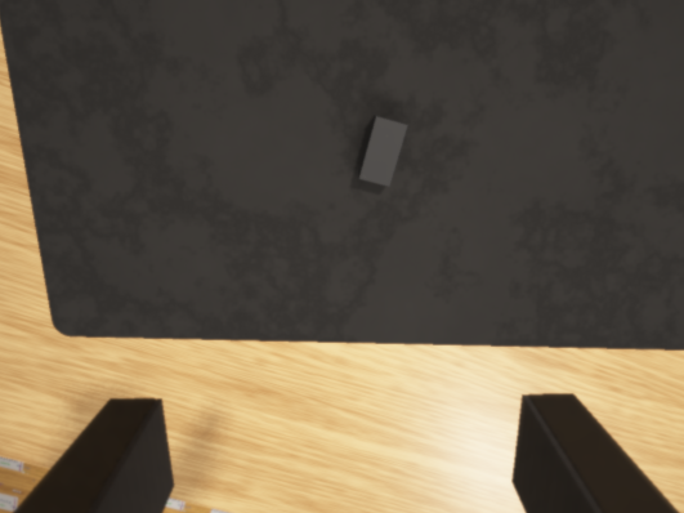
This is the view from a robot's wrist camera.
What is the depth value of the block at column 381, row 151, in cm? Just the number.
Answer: 36
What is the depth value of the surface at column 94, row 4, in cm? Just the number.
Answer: 34
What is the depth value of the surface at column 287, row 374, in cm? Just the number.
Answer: 45
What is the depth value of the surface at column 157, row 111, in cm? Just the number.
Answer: 37
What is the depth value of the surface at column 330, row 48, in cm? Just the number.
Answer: 35
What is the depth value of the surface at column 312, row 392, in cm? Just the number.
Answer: 45
